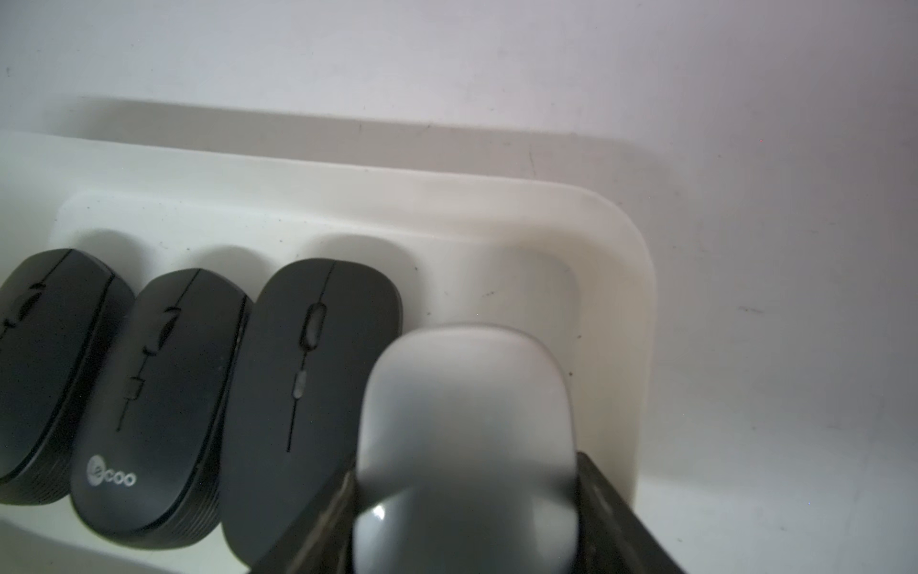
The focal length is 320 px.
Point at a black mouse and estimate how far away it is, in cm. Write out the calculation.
Position in the image: (145, 469)
Edges: (91, 396), (222, 416)
Size in pixels = sqrt((222 - 91)**2 + (416 - 396)**2) = 133 px
Physical size ~ 5.0 cm
Distance from the camera = focal length * physical size / size in pixels = 320 * 5.0 / 133 = 12.0 cm
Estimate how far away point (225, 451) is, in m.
0.113
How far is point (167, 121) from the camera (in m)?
0.156
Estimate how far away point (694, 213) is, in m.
0.125
